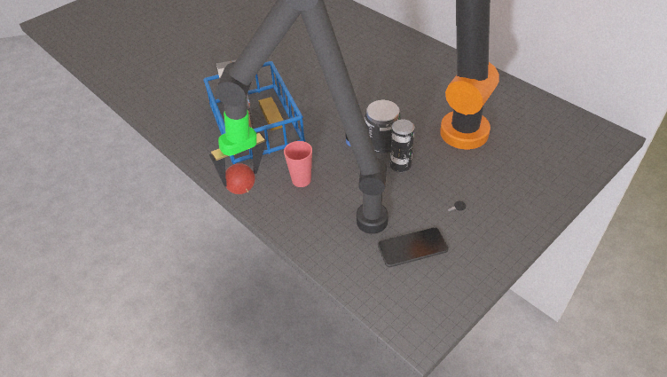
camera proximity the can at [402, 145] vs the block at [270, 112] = can
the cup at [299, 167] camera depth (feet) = 4
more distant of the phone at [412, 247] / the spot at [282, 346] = spot at [282, 346]
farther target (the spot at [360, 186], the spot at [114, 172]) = spot at [114, 172]
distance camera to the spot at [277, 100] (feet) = 5
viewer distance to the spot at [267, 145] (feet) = 5
